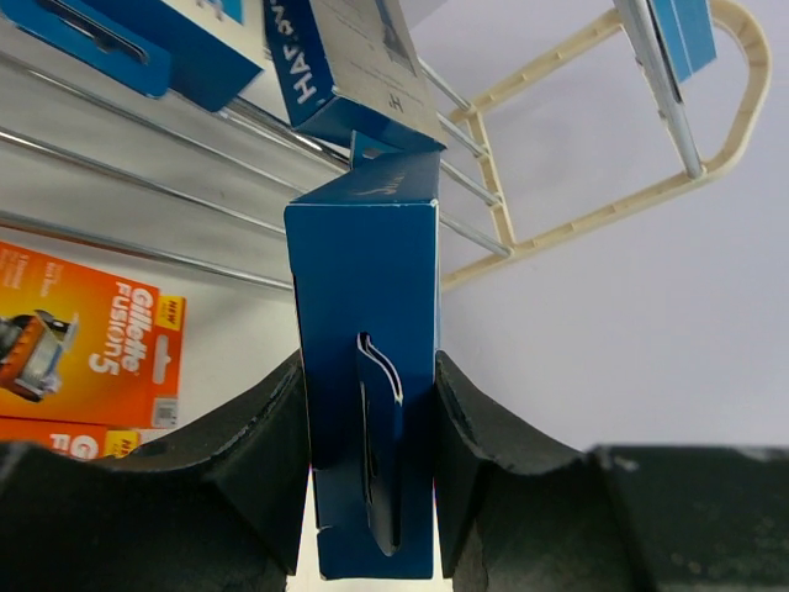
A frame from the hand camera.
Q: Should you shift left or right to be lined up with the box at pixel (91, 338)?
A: Left
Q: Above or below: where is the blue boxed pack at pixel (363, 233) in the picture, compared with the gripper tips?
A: Above
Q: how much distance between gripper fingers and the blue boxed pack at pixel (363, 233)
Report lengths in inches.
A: 2.2 in
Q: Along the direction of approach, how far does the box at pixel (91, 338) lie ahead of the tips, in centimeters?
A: 8.7 cm
